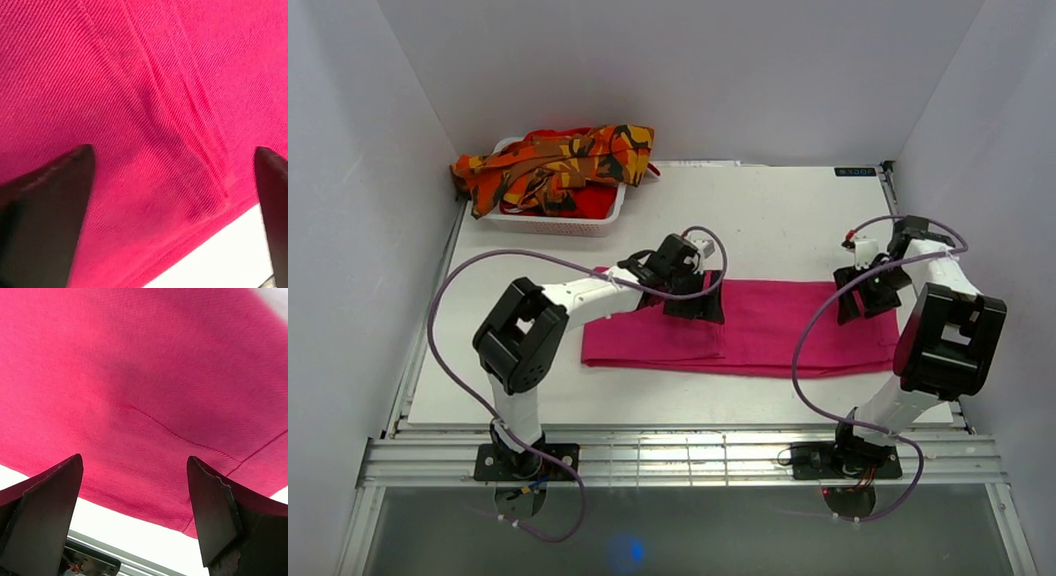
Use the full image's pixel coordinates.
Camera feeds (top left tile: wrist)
Operator: How far does the TCP still need to travel forward to reach the level of the pink cloth at [216, 11], in centimetres? Reply in plain English.
Robot: Approx. 7.1 cm.
Operator: Is the pink cloth at [216, 11] within 1.7 cm of the gripper's line of approach? True or false?
Robot: False.
